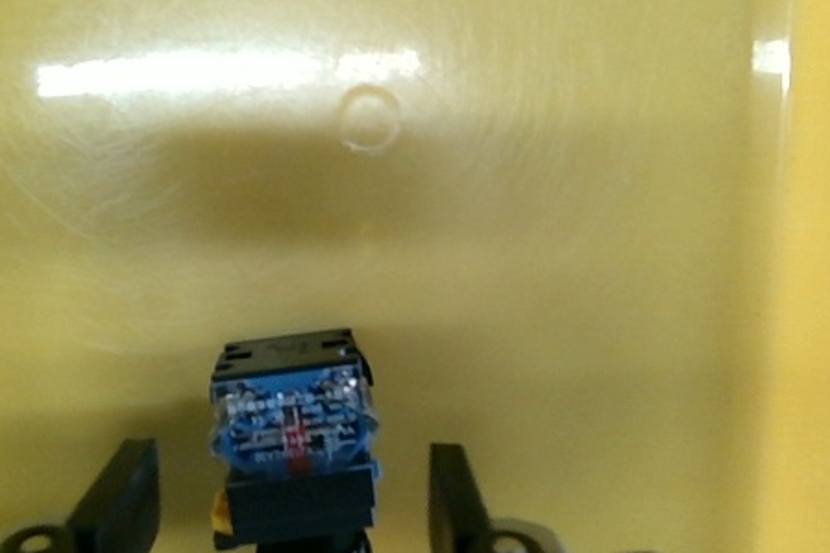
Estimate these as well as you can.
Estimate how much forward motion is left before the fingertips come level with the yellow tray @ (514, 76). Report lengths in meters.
0.022 m
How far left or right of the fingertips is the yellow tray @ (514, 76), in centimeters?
right by 5.3 cm
